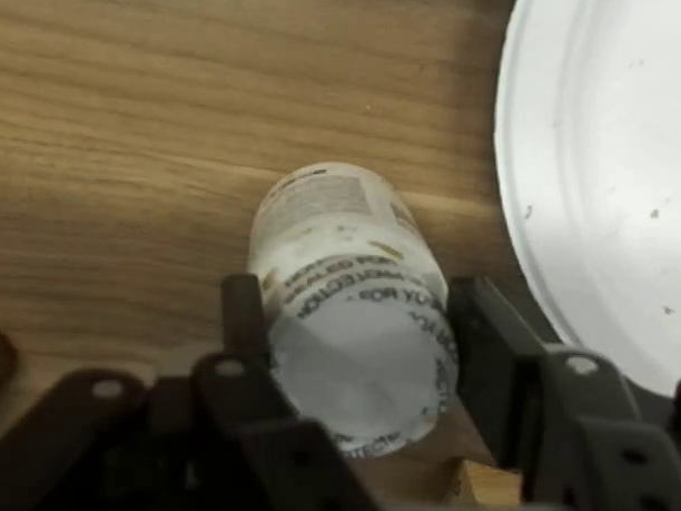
* **viewer distance to pixel column 126, row 36 (mm):** 237
* **viewer distance to pixel column 448, row 258 (mm):** 262
* **viewer distance to pixel column 372, row 422 (mm):** 167
